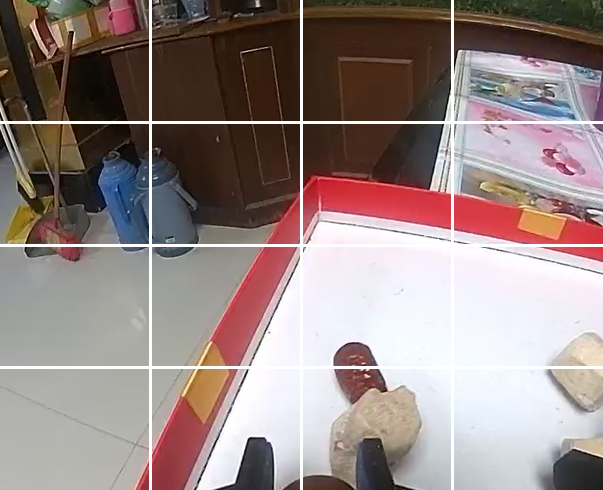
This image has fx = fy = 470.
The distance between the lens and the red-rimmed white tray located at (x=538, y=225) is 22.5 centimeters.
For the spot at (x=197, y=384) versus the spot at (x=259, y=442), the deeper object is the spot at (x=197, y=384).
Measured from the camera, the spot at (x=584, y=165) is 34.7 centimeters away.
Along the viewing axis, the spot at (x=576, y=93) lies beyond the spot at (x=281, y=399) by 31.8 centimeters.
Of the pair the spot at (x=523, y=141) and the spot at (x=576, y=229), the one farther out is the spot at (x=523, y=141).
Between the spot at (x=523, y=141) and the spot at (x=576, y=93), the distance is 21.1 centimeters.
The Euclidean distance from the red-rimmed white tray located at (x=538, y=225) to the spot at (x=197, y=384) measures 18.8 centimeters.
